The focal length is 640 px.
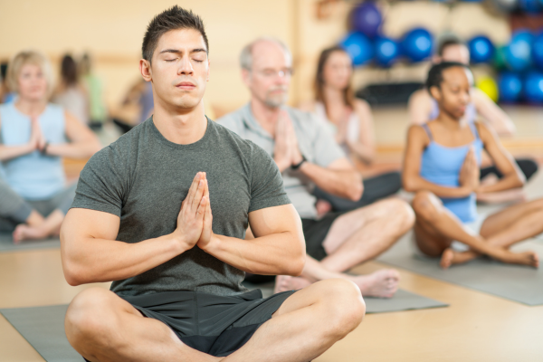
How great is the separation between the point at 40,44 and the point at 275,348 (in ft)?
20.4

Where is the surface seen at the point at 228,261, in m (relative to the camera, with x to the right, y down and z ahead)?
(-0.11, 0.20, 1.60)

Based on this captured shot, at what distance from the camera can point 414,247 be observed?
10.6 ft

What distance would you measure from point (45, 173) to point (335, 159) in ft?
5.98

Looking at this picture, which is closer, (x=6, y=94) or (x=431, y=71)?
(x=431, y=71)

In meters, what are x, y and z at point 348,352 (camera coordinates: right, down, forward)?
(0.23, 0.51, 1.91)

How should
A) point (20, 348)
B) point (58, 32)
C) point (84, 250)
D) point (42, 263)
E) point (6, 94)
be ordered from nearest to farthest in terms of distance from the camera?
point (84, 250) < point (20, 348) < point (42, 263) < point (6, 94) < point (58, 32)

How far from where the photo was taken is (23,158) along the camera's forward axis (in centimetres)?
361

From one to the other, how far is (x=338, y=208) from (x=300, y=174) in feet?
2.56

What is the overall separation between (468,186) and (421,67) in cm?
504

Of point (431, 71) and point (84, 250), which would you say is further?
point (431, 71)

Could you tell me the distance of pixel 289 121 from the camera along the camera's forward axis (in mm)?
2615

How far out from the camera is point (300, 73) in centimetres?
763

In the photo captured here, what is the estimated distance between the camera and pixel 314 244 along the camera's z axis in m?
2.69

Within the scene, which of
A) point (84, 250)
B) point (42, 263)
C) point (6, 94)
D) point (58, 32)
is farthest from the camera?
point (58, 32)

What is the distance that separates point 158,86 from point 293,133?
1.05 metres

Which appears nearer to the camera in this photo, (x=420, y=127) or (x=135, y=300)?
(x=135, y=300)

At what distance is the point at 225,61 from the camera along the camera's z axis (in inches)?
301

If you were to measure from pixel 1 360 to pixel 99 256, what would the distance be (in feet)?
2.02

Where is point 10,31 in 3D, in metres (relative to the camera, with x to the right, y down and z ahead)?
(-2.74, -1.57, 6.70)

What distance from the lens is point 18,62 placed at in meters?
3.53

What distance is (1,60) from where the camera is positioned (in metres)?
6.60

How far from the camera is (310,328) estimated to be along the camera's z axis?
4.91 ft
